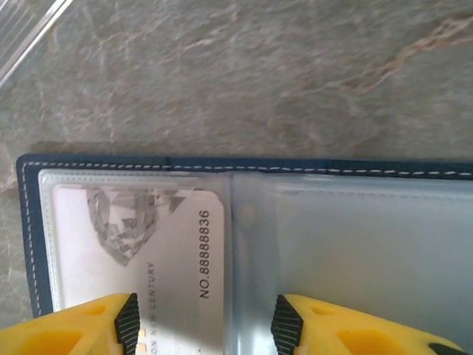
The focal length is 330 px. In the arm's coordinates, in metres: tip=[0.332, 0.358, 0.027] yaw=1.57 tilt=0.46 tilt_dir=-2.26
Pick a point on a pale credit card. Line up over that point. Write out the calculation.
Pale credit card: at (145, 238)
Where the gripper would land: (213, 301)
Gap right in the image ≈ -0.022 m
Gap up in the image ≈ 0.017 m
Image right, in the arm's axes = (cos(yaw), sin(yaw)) = (cos(1.57), sin(1.57)) = (0.001, 1.000)
Image up, in the arm's axes = (-sin(yaw), cos(yaw)) = (-1.000, 0.001)
Move = gap right * image right + gap up * image up = -0.022 * (0.001, 1.000) + 0.017 * (-1.000, 0.001) = (-0.017, -0.022) m
Target = tip + move = (0.332, 0.358) + (-0.017, -0.022) = (0.315, 0.336) m
Length of the move = sqrt((-0.017)^2 + (-0.022)^2) = 0.028 m
Lined up before the move (within 0.02 m)? 0.028 >= 0.02, so no
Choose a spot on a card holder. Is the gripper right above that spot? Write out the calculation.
Card holder: at (271, 165)
Where the gripper would land: (213, 301)
Gap right in the image ≈ 0.015 m
Gap up in the image ≈ 0.040 m
Image right, in the arm's axes = (cos(yaw), sin(yaw)) = (cos(1.57), sin(1.57)) = (0.001, 1.000)
Image up, in the arm's axes = (-sin(yaw), cos(yaw)) = (-1.000, 0.001)
Move = gap right * image right + gap up * image up = 0.015 * (0.001, 1.000) + 0.040 * (-1.000, 0.001) = (-0.040, 0.015) m
Target = tip + move = (0.332, 0.358) + (-0.040, 0.015) = (0.292, 0.373) m
Length of the move = sqrt((-0.040)^2 + 0.015^2) = 0.043 m
Lined up (within 0.02 m)? 0.043 >= 0.02, so no
